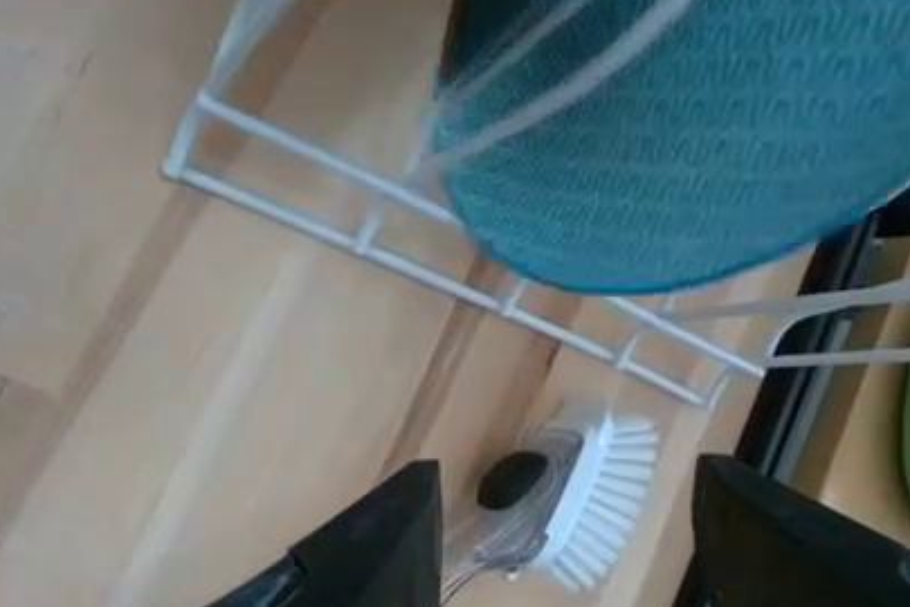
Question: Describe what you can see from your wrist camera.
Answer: I'm looking at a light wooden surface with a white wire rack on it, and a textured blue item is in the rack. A scrubbing brush with white bristles and a clear body lies near the two dark fingers of my gripper. Along the right side there is a dark strip and a bit of something green at the edge.

Question: Could you estimate how far the dish brush @ x=560, y=502 is from the fingertips of the gripper?
Answer: roughly 20.8 cm

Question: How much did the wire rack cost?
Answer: I can't tell the rack's price from a photo.

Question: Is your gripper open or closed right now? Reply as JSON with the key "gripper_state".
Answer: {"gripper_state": "open"}

